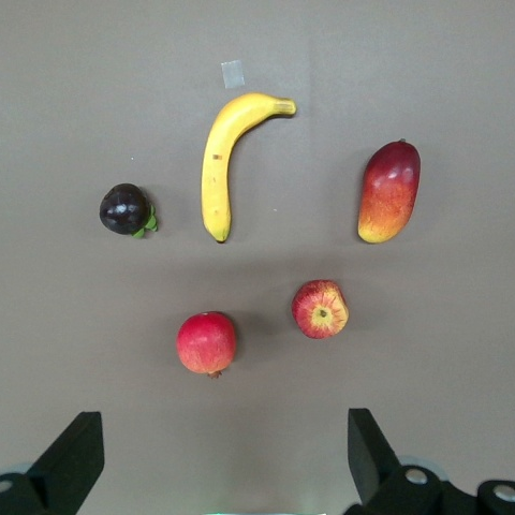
Prompt: Give the 3D coordinates of the banana relative to the camera origin, in cm, with the axis convention x right, y down, z forward.
Response: (-1.1, -17.2, 47.7)

Prompt: Along the camera axes (x right, y down, z forward), how far is the apple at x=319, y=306 from the camera in each direction? Give signed values in cm.
Response: (7.7, 5.3, 49.7)

